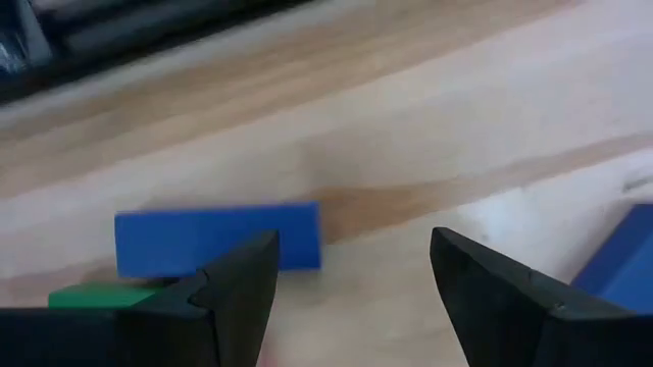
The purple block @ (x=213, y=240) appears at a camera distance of 5.0 in.
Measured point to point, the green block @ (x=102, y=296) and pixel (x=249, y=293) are 3.5 in apart.
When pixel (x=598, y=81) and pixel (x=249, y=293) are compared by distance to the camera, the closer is pixel (x=249, y=293).
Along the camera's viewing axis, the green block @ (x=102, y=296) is 5.0 in out.
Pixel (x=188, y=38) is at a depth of 5.5 in.
